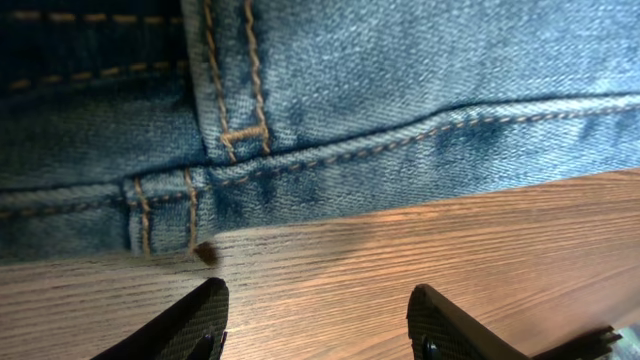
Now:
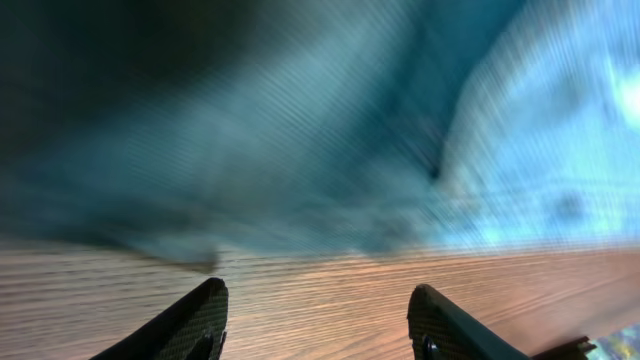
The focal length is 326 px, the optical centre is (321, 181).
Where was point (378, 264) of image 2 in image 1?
[292, 280]
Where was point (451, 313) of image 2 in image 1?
on the gripper
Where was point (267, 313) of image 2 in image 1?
hidden
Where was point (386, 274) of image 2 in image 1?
[310, 289]
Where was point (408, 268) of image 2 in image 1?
[338, 281]
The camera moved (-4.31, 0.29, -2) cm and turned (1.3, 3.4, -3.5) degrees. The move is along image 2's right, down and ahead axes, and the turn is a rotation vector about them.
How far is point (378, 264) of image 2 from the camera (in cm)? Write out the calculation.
In image 1: (292, 280)
Lens distortion: small
With the camera's turn undone = (292, 280) rotated by (-1.3, -3.4, 3.5) degrees = (266, 286)
Parallax in x = 266 - 378 = -112 px
Pixels from centre = 266 - 321 = -55 px
Depth = (focal length * move right - pixels from centre * move ahead) / parallax = (326 * (-4.31) - (-55) * (-2)) / (-112) = (-1405.06 - 110) / (-112) = -1515.06 / (-112) = 13.5 cm
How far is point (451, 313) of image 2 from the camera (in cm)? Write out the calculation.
In image 1: it moves with the camera, so can't triangulate
Depth by eye ~ 7.2 cm
